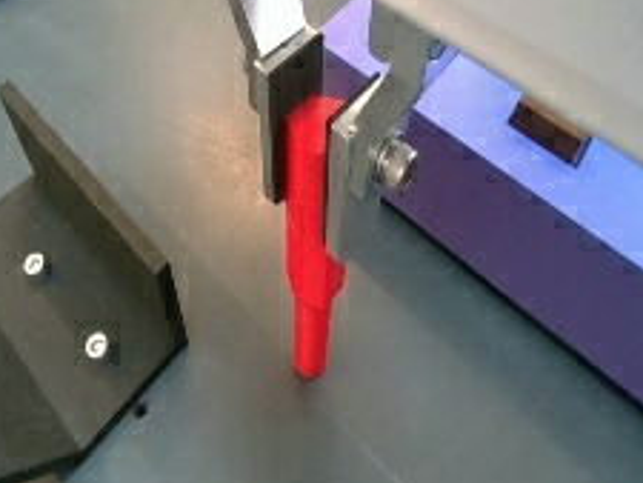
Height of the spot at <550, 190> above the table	2.1 in
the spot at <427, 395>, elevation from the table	0.0 in
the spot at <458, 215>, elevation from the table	0.9 in
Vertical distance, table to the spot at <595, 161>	2.1 in
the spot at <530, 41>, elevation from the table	6.0 in
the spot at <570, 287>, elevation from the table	1.1 in
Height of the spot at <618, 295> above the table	1.5 in
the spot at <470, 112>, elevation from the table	2.1 in
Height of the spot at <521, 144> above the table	2.1 in
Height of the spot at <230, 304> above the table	0.0 in
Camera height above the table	7.3 in
